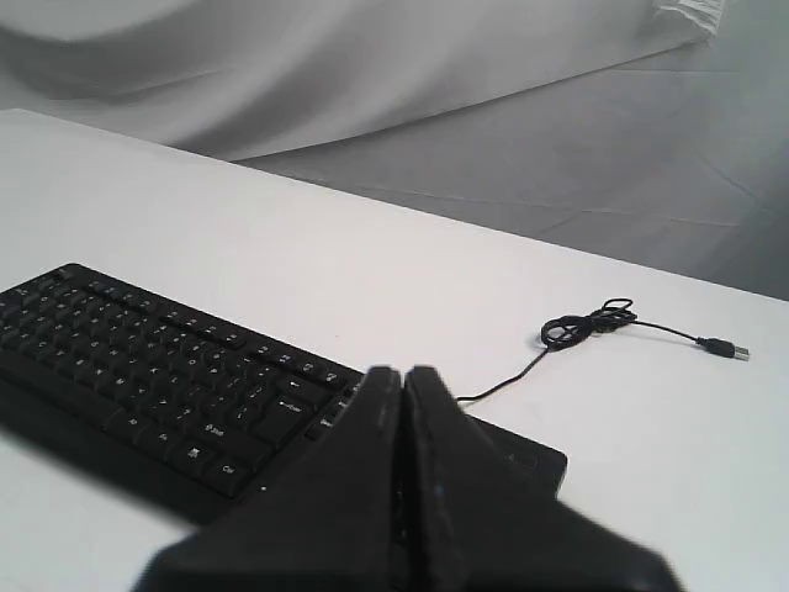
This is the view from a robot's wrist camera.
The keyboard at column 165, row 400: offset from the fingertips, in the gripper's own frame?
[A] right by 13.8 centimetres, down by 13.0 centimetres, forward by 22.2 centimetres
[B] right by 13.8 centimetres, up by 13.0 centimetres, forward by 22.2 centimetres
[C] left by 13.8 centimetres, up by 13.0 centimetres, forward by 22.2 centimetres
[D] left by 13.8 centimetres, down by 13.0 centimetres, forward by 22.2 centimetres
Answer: D
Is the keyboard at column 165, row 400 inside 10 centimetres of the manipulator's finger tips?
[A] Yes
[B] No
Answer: B
